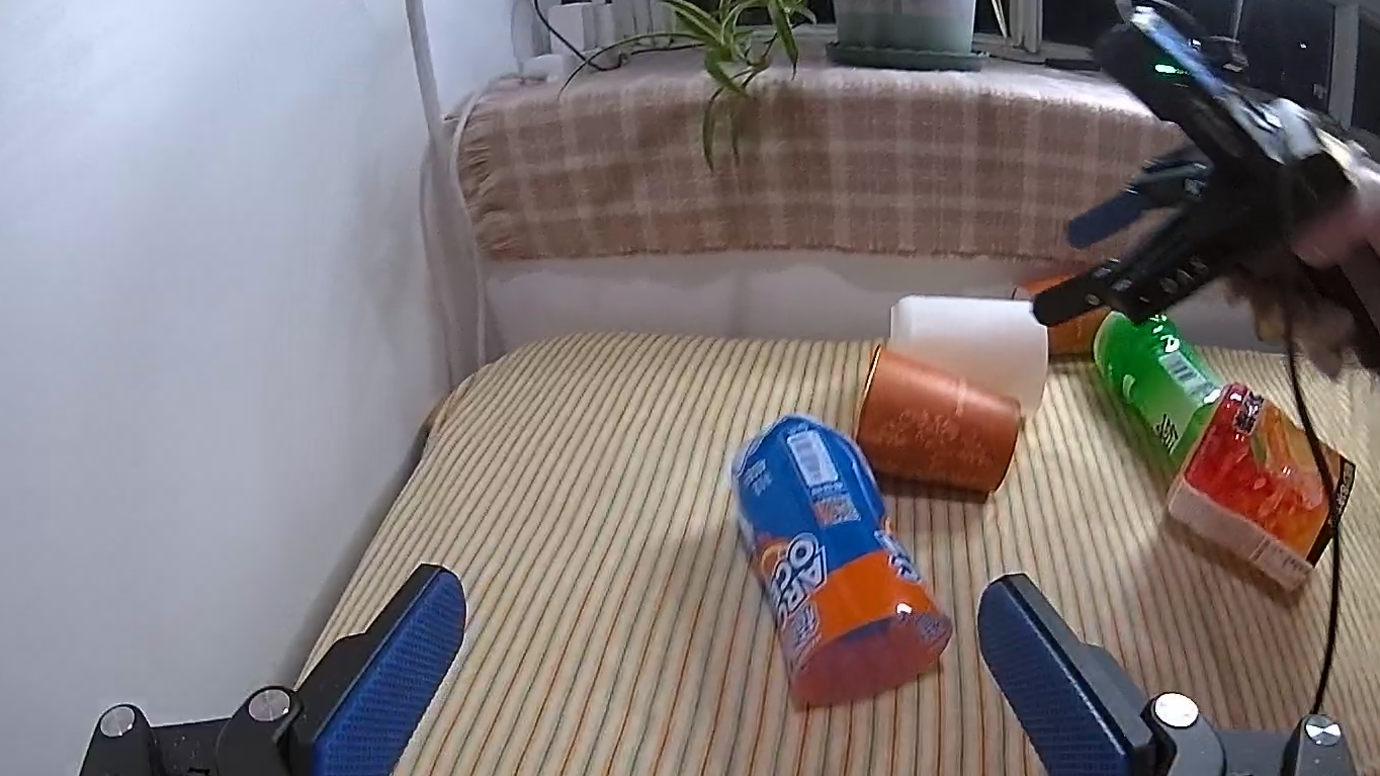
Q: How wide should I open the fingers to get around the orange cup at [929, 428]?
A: 5.6 centimetres
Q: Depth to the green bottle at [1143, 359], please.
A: 33.1 centimetres
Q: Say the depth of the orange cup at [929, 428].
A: 29.6 centimetres
